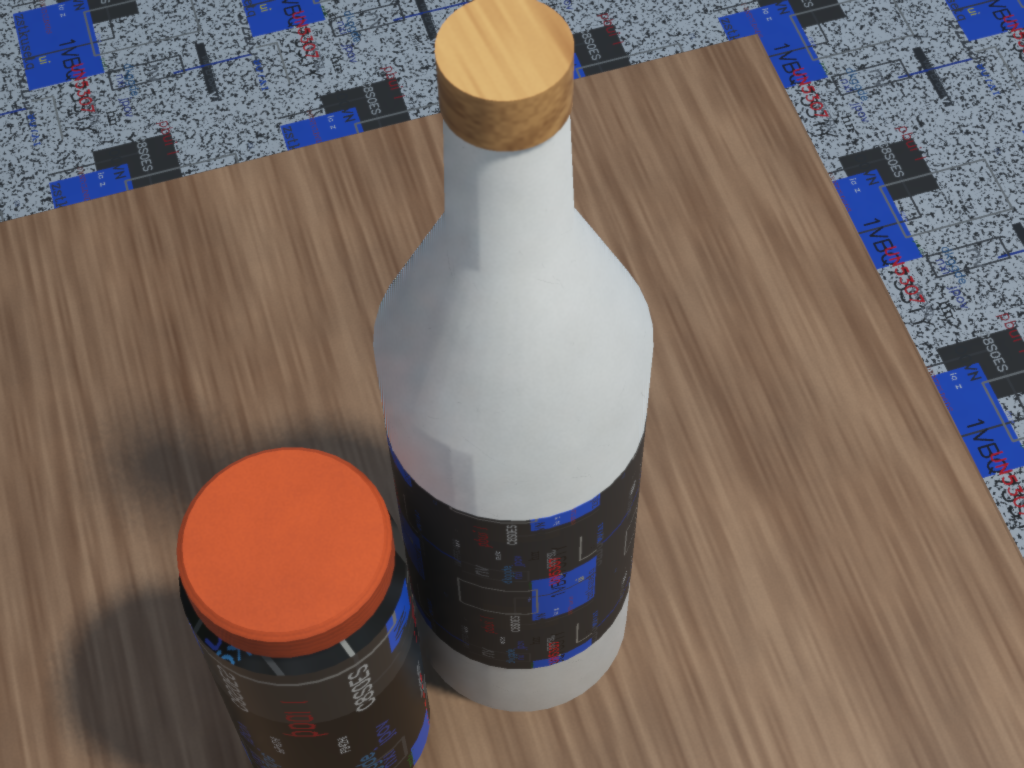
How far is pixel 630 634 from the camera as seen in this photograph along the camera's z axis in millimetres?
628

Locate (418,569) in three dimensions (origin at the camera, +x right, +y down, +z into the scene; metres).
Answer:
(-0.030, 0.059, 0.552)

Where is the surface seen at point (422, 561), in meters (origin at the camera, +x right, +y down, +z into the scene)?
(-0.028, 0.055, 0.541)

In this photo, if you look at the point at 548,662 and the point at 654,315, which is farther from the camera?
the point at 654,315

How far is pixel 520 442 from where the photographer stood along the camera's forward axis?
1.481 ft

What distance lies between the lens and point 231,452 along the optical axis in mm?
669

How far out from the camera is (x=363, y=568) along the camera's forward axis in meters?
0.480

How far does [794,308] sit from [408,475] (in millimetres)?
256

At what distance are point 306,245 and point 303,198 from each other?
0.080 feet

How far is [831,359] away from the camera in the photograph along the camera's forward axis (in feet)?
2.252

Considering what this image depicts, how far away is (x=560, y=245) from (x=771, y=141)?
343mm

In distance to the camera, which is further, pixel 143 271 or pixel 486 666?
pixel 143 271

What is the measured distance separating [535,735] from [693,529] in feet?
0.325

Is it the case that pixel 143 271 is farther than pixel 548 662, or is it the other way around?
pixel 143 271

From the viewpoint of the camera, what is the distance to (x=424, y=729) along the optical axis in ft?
1.946

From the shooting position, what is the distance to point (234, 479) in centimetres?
49.5

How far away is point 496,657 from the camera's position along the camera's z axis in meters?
0.573
